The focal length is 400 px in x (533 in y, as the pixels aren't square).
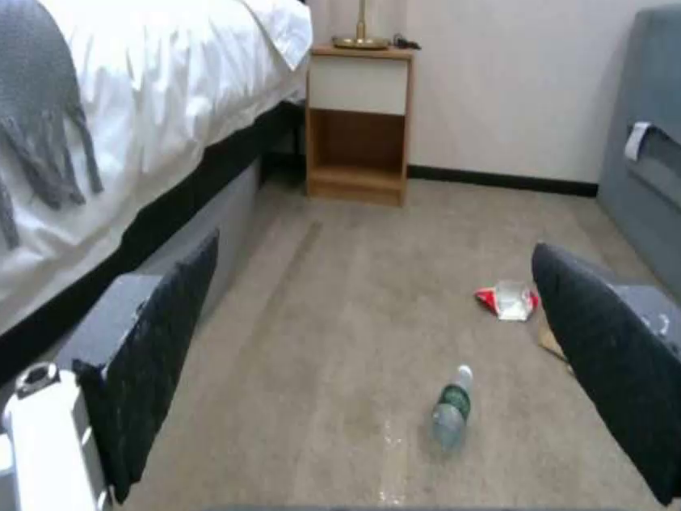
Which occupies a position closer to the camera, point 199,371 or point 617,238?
point 199,371

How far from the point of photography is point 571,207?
1.60m

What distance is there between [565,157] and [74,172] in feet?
5.83

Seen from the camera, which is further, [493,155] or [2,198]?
[493,155]

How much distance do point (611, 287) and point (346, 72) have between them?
56.37 inches

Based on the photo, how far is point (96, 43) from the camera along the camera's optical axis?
21.42 inches

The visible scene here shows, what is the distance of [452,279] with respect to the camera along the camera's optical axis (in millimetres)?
1161

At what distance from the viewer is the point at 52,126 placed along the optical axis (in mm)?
477

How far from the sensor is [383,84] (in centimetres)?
142.6

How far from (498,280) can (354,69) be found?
2.446 feet

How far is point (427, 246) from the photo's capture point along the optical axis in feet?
4.31

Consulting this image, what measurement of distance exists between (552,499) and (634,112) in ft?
4.21

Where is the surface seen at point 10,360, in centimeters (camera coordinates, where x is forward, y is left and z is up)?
(48.0, 40.1, -9.5)

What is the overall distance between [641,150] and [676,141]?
7.06 inches

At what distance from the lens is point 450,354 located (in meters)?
0.91

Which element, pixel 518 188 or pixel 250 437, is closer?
pixel 250 437

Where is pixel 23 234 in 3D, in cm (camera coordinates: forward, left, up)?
(43.3, 34.8, 1.7)

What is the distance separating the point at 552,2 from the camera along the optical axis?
151.6cm

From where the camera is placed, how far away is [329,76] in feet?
4.76

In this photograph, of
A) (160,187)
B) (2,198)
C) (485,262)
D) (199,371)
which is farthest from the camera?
(485,262)

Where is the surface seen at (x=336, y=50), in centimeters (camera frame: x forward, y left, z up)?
(141.5, 1.3, 55.3)

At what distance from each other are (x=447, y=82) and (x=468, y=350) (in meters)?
1.07

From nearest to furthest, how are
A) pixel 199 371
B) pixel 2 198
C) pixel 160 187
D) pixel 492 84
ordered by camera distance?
1. pixel 2 198
2. pixel 160 187
3. pixel 199 371
4. pixel 492 84
